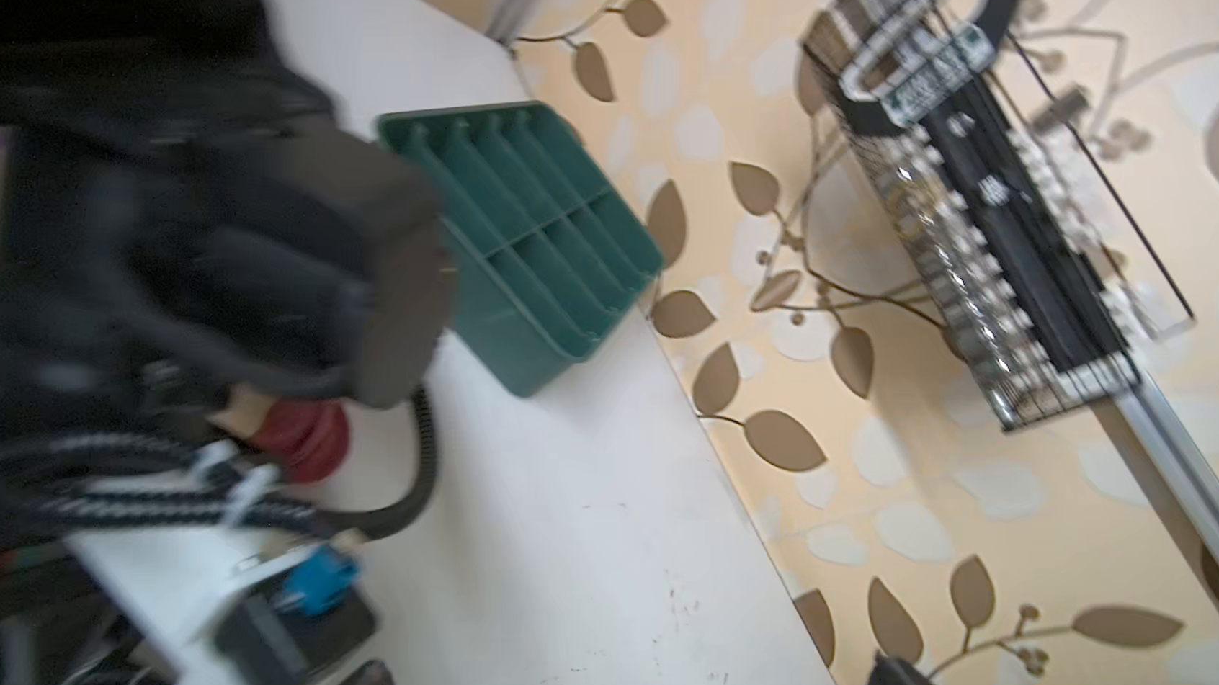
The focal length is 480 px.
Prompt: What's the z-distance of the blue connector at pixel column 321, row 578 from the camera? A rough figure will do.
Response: approx. 15 cm

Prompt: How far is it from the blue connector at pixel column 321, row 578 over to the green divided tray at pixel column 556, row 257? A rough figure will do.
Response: approx. 39 cm

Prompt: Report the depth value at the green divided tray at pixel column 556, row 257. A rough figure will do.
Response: approx. 49 cm

